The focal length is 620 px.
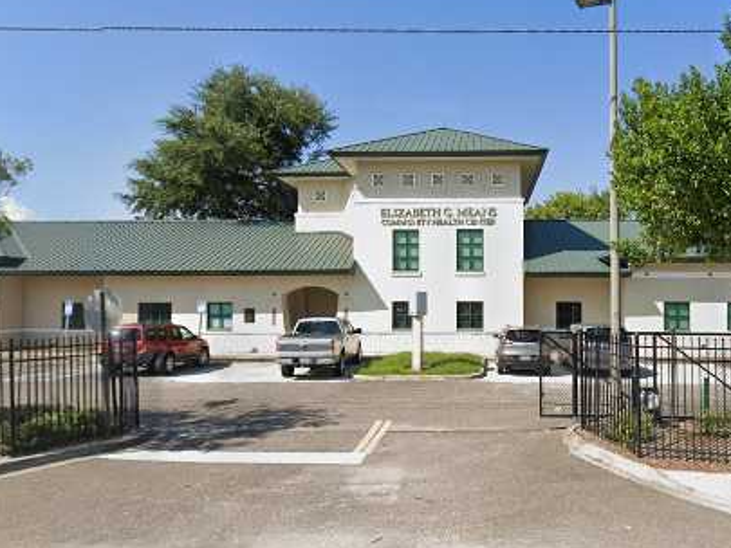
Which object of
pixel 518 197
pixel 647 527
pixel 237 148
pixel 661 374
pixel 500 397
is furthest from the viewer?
pixel 237 148

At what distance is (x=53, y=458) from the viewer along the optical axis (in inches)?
384

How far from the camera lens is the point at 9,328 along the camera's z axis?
28276mm

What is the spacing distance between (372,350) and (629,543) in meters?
19.2

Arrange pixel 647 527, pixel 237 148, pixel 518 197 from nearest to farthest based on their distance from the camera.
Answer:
pixel 647 527, pixel 518 197, pixel 237 148

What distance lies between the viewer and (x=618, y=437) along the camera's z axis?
9.46 meters

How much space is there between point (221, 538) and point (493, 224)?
1982 cm

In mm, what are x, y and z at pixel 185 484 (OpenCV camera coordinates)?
(-2314, 2747, 8383)

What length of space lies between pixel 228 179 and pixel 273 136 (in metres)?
4.56

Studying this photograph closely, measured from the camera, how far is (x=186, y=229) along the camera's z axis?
98.1ft

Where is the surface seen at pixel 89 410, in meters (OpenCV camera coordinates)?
(-4.75, 2.38, 11.39)

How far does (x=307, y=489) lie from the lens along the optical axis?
313 inches

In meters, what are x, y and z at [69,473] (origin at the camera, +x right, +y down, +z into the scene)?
(-4.05, 2.77, 9.06)

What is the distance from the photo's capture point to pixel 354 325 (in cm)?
2518

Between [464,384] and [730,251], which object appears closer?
[730,251]

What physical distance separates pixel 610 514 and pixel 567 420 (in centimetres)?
535

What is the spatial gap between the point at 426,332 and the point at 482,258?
145 inches

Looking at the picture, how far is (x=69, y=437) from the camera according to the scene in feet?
34.3

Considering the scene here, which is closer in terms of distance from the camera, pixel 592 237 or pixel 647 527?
pixel 647 527

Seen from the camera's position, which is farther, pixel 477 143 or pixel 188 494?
pixel 477 143

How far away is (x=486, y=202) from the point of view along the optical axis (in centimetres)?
2461

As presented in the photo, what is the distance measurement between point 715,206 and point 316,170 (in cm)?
2196

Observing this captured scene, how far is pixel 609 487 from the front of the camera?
7.59 metres
